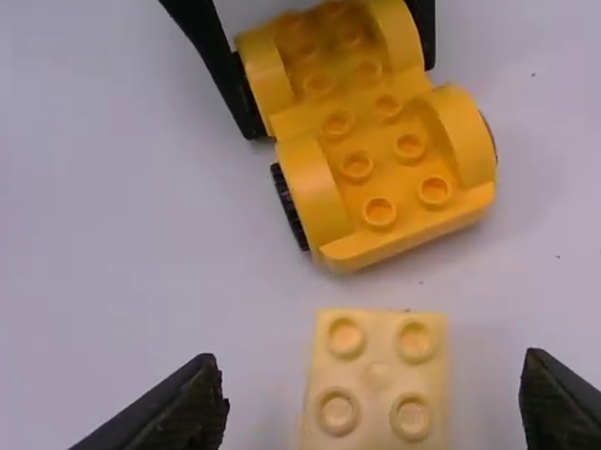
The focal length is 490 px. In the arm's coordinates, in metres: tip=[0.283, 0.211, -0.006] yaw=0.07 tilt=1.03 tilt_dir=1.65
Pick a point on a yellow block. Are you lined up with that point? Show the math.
Yellow block: at (376, 399)
Spot straight below the gripper: (373, 395)
Gap right in the picture ≈ 0.001 m
Gap up in the picture ≈ -0.001 m
Picture right, in the arm's axes = (cos(yaw), sin(yaw)) = (cos(0.07), sin(0.07)) = (0.998, 0.070)
Picture up, in the arm's axes = (-sin(yaw), cos(yaw)) = (-0.070, 0.998)
Move = gap right × picture right + gap up × picture up = 0.001 × (0.998, 0.070) + (-0.001) × (-0.070, 0.998) = (0.001, -0.001) m
New position = tip + move = (0.283, 0.211) + (0.001, -0.001) = (0.284, 0.210) m
Length of the move = √(0.001² + (-0.001)²) = 0.001 m
Lined up (within 0.02 m)? 0.001 < 0.02, so yes
